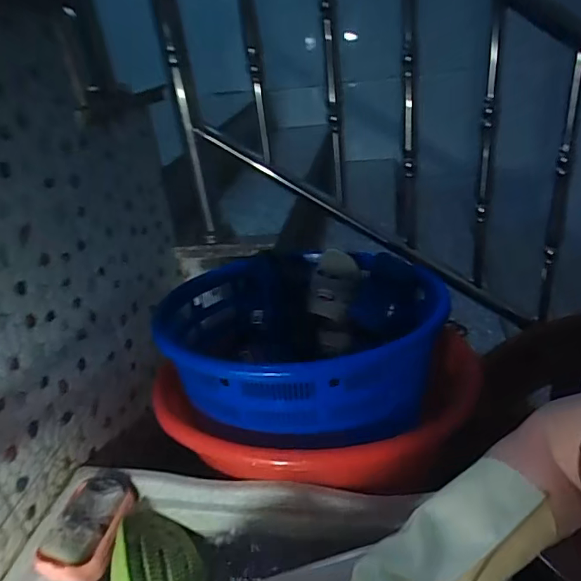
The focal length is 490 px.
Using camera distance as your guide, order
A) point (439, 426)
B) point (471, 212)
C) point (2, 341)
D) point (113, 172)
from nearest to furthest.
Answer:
point (2, 341) → point (439, 426) → point (113, 172) → point (471, 212)

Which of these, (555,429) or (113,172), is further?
(113,172)

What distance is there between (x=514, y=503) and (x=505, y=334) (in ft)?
2.703

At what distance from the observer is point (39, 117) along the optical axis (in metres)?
0.628

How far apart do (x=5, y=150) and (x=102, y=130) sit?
19.8 cm

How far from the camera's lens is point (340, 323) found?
90.7 cm

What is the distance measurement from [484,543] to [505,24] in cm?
85.8

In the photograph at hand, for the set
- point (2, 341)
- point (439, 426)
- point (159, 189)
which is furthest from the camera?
point (159, 189)

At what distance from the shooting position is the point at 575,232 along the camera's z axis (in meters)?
0.922

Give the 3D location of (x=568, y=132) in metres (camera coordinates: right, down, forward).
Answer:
(0.525, -0.297, 0.915)

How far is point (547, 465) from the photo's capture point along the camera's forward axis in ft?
1.246

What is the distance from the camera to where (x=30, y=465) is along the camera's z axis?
623mm

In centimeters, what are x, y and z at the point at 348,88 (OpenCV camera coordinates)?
(19.1, -66.6, 160.0)

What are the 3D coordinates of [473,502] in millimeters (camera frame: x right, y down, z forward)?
(143, 165, 379)

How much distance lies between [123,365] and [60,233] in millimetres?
266

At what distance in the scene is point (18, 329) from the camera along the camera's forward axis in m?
0.603

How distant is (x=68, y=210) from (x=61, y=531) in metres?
0.425

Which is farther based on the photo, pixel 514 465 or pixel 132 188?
pixel 132 188

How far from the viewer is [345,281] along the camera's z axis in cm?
92.4

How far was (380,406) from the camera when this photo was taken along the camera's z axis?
653 millimetres

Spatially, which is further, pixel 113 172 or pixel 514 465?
pixel 113 172

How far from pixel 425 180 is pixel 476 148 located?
161 millimetres

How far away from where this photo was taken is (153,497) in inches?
26.91
